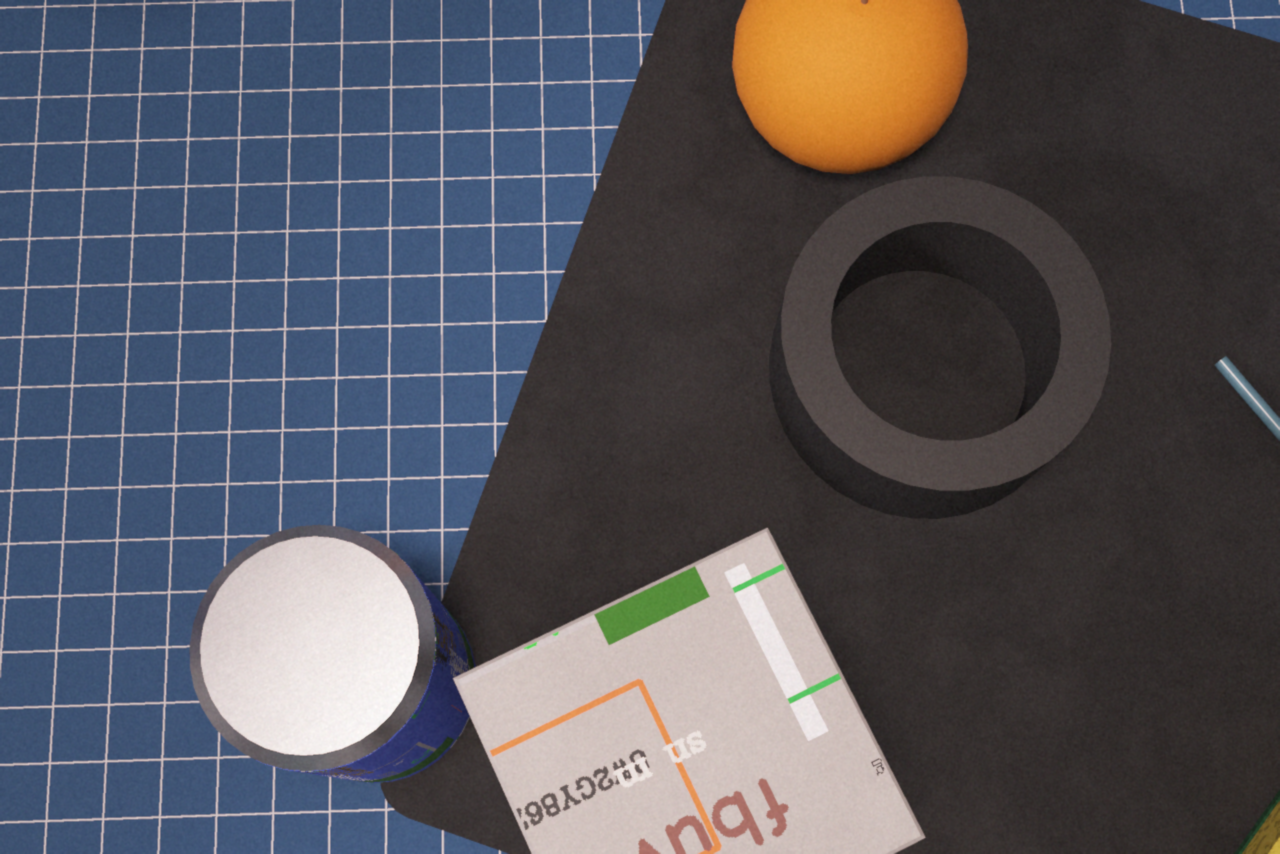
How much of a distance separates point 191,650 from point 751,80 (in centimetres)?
26.6

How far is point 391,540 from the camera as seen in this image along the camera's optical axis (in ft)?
1.79

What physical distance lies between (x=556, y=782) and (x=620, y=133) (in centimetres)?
32.1

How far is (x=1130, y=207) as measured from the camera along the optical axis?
578 mm

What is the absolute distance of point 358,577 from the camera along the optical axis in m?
0.42

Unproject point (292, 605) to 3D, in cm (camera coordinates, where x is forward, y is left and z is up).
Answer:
(41.8, 9.3, -4.8)

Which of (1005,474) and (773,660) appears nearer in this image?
(773,660)

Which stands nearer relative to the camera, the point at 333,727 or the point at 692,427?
the point at 333,727

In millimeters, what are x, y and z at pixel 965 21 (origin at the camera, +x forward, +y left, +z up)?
(596, -124, 155)

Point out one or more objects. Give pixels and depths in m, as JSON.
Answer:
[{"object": "can", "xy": [329, 658], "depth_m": 0.414}, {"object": "box", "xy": [689, 724], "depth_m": 0.324}]

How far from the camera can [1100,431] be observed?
0.56 m

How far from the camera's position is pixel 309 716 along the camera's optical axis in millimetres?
411

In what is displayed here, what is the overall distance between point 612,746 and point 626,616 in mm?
27

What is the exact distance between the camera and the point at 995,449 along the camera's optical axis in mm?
505

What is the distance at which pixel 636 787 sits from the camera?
0.32m

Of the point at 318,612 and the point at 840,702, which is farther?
the point at 318,612

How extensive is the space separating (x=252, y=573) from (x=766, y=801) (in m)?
0.17

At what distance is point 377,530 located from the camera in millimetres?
547
